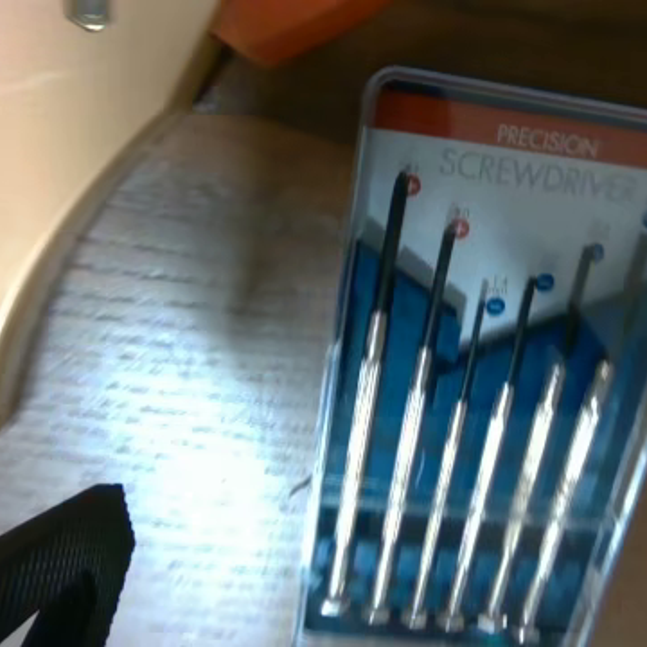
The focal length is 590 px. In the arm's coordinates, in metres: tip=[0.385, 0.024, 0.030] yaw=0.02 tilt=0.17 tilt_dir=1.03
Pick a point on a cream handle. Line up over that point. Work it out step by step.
Cream handle: at (72, 90)
Spot straight below the gripper: (372, 427)
Error right in the picture ≈ -0.050 m
Error up in the picture ≈ 0.070 m
Picture right, in the arm's axes = (cos(yaw), sin(yaw)) = (cos(0.02), sin(0.02)) = (1.000, 0.020)
Picture up, in the arm's axes = (-sin(yaw), cos(yaw)) = (-0.020, 1.000)
Move = error right * picture right + error up * picture up = -0.050 * (1.000, 0.020) + 0.070 * (-0.020, 1.000) = (-0.051, 0.069) m
Target = tip + move = (0.385, 0.024) + (-0.051, 0.069) = (0.334, 0.093) m
Distance to move = sqrt((-0.051)^2 + 0.069^2) = 0.086 m
Lined up to begin with (within 0.02 m)? 0.086 >= 0.02, so no
